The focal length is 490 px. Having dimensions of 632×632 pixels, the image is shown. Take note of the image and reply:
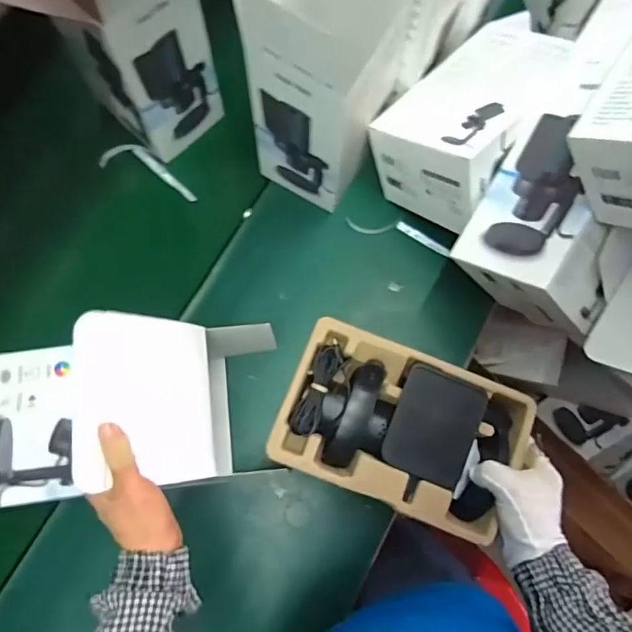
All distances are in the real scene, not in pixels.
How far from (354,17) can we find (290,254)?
0.279m

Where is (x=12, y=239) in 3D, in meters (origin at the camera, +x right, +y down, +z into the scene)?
(-0.531, -0.133, 0.861)

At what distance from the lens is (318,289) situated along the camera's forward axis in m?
0.659

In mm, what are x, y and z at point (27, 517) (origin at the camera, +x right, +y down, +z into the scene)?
(-410, 286, 694)

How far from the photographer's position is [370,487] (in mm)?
459

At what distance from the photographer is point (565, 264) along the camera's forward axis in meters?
0.474

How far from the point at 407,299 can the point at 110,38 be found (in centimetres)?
45.1

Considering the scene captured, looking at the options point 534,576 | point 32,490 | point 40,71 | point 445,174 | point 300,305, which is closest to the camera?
point 534,576

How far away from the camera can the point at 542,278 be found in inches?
18.68

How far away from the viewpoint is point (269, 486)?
1.922ft

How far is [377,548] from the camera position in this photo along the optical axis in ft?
1.842

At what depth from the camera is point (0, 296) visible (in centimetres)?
84.2

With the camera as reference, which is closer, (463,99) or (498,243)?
(498,243)

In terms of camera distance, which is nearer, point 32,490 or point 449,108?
point 32,490

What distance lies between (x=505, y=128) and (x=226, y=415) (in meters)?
0.454

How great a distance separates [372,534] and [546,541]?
203 millimetres

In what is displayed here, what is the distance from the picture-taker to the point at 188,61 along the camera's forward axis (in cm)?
61.3

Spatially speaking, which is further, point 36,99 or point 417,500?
point 36,99

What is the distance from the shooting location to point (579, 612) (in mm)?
387

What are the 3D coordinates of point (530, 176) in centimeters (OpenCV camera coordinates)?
(22.6, -14.6, 52.3)

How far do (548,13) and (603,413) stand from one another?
1.991 feet

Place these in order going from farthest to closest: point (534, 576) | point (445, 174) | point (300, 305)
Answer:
point (300, 305) > point (445, 174) > point (534, 576)

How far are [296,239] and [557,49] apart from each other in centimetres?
37.1
